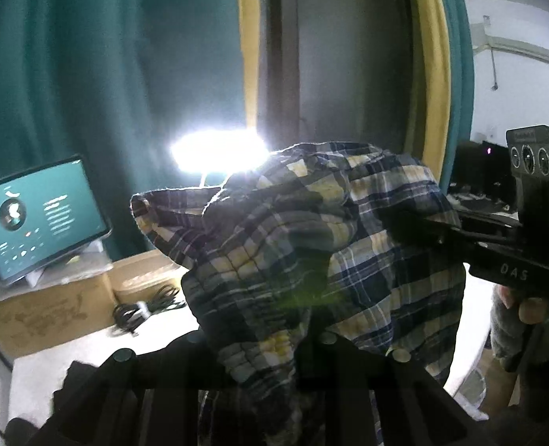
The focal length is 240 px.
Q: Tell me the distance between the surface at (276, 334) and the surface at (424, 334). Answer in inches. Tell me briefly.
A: Somewhere around 5.2 in.
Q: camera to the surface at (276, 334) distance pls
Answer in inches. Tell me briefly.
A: About 3.1 in from the camera.
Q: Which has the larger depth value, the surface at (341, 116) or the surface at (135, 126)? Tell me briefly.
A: That's the surface at (341, 116).
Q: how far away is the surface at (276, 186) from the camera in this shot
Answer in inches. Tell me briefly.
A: Maybe 3.9 in.
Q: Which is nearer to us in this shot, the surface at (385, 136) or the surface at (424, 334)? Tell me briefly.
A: The surface at (424, 334).
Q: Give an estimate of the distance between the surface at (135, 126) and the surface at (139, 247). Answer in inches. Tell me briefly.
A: It comes to 10.0 in.
